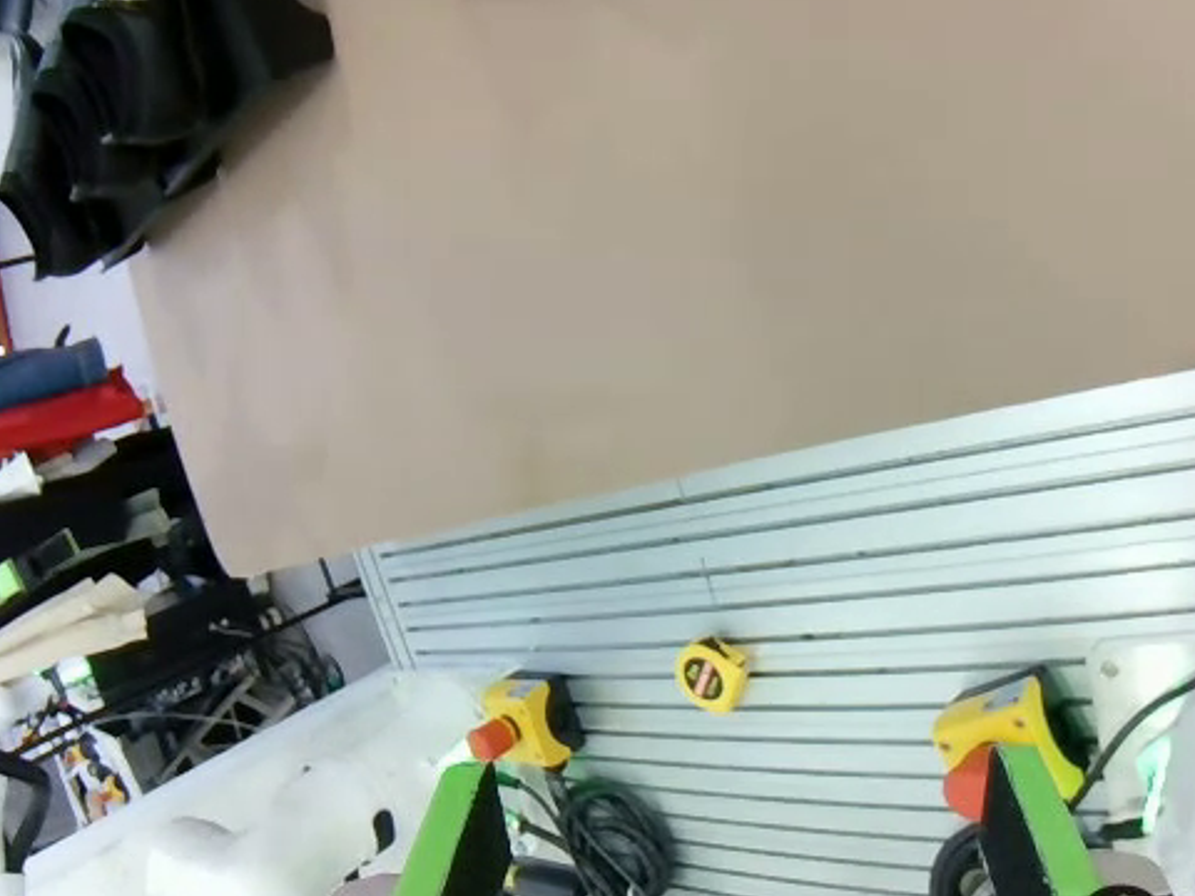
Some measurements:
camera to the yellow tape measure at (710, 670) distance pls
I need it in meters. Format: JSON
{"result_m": 0.725}
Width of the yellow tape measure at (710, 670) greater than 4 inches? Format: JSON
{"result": false}
